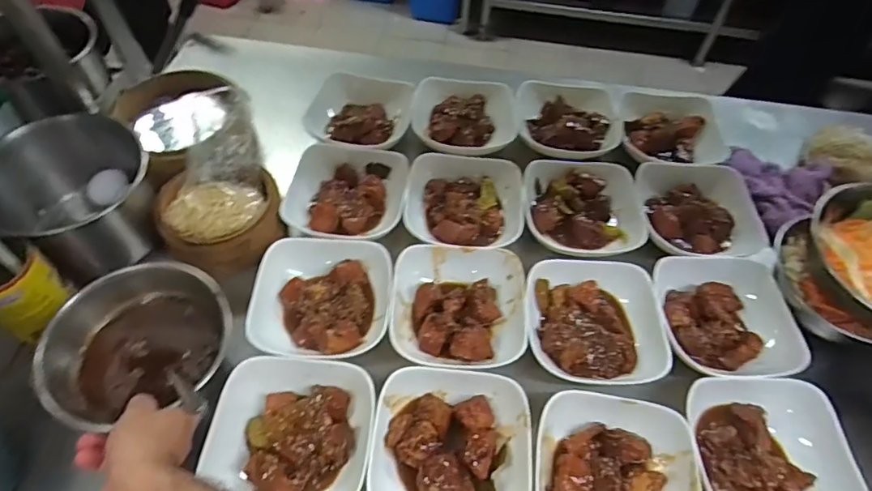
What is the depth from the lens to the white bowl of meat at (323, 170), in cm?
66.1
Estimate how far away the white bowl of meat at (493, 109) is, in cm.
76.2
